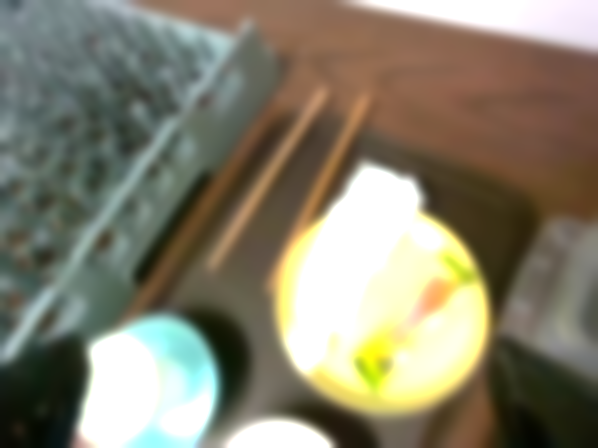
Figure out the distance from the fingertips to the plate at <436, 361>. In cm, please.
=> 29.9
